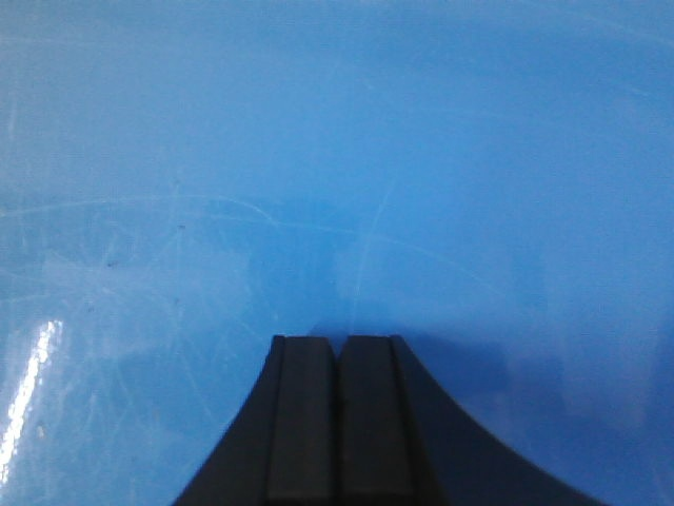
Could you estimate how far the spot at column 137, row 454 is from the camera?

About 5.0 inches.

What's the camera depth reading for the spot at column 102, row 190?

The camera is 5.1 inches from the spot at column 102, row 190.

Find the distance between the spot at column 151, row 369 and the camera.

5.0 inches, roughly.

